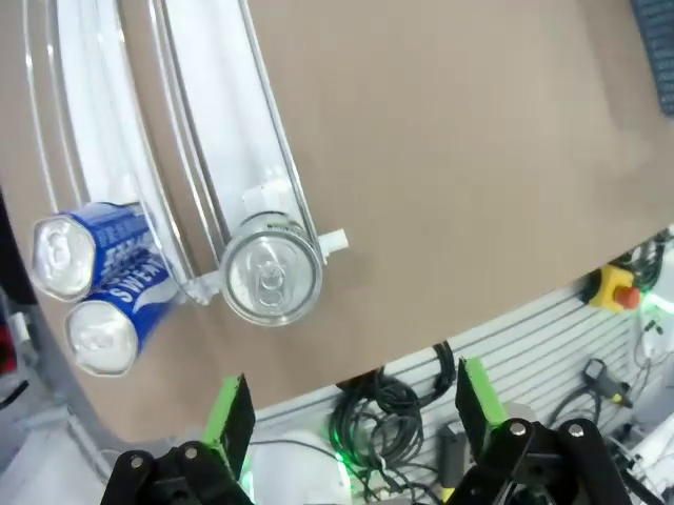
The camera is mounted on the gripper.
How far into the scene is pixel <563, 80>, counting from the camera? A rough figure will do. 36 centimetres
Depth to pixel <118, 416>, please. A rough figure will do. 35 centimetres
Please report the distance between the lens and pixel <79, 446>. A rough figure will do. 125 centimetres
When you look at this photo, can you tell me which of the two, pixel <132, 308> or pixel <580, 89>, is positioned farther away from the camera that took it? pixel <580, 89>
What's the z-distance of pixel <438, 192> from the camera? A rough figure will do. 36 centimetres
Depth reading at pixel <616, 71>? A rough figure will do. 37 centimetres
